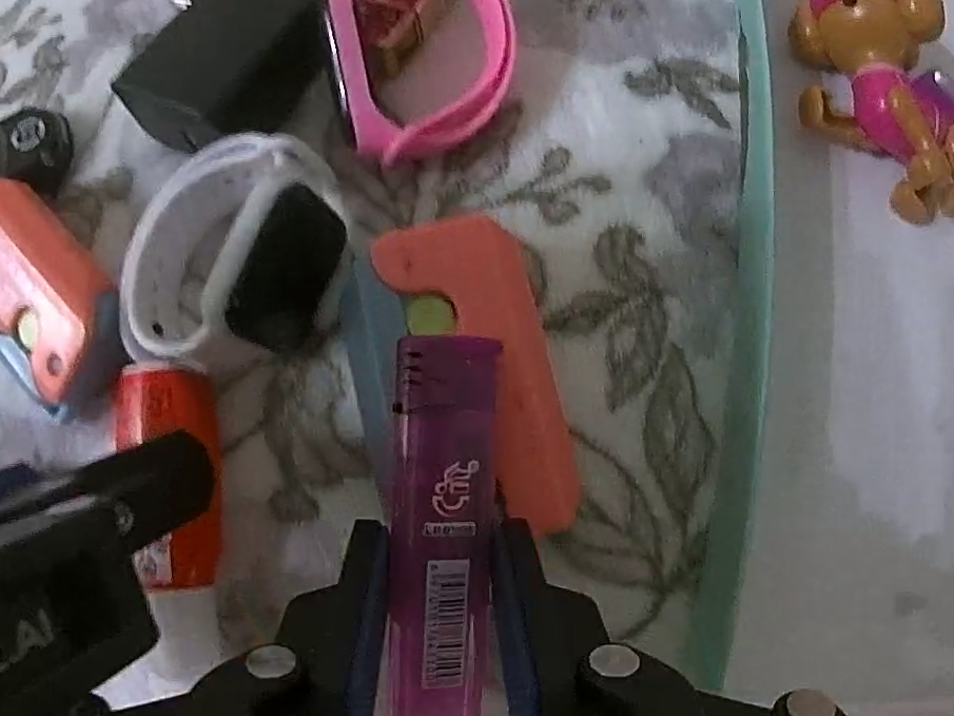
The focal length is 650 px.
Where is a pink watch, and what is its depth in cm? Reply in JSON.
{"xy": [389, 142], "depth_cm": 14.8}
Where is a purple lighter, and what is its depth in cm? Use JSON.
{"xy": [448, 375], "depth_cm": 11.8}
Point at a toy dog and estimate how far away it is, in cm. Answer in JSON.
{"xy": [863, 19], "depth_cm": 12.5}
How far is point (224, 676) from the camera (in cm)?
7.4
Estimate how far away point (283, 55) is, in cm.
14.8
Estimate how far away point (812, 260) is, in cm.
14.4
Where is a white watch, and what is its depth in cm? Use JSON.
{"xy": [277, 271], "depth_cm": 13.7}
